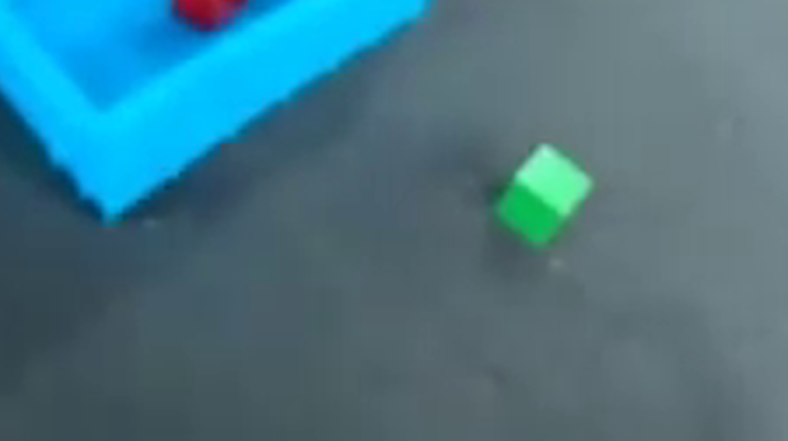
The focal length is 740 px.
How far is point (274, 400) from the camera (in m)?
0.28
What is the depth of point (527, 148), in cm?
39.2
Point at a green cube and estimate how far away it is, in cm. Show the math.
Pixel: (551, 183)
Edge pixels: (516, 229), (571, 161)
Size in pixels = sqrt((571 - 516)^2 + (229 - 161)^2) = 87 px
Real size: about 4.2 cm
Distance from the camera = focal length * real size / size in pixels = 740 * 4.2 / 87 = 35.7 cm
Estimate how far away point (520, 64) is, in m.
0.43
